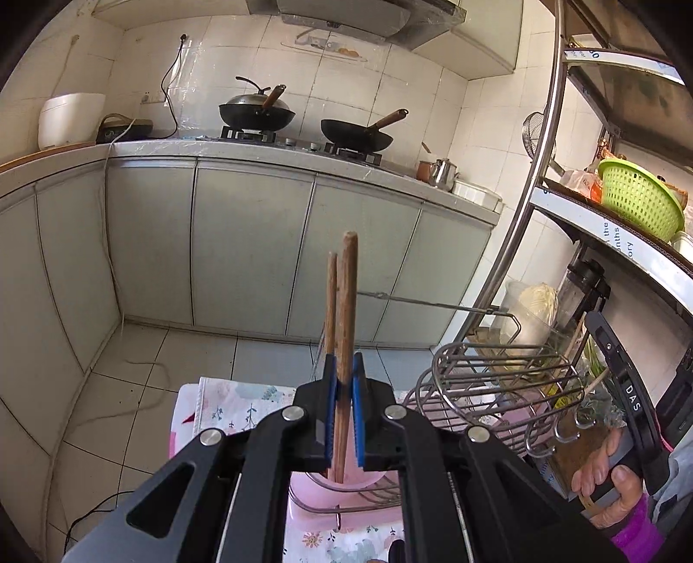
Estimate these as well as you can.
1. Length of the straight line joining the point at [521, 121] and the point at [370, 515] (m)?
Around 1.382 metres
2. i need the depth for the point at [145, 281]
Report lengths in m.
Around 0.837 metres
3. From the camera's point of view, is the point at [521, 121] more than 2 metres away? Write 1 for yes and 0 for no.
0
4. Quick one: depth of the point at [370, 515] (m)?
Around 0.210 metres
